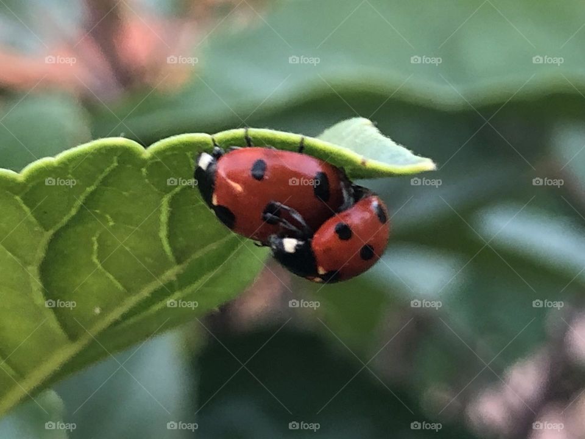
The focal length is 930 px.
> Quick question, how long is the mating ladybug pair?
0.4 in
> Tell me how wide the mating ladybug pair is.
0.2 in
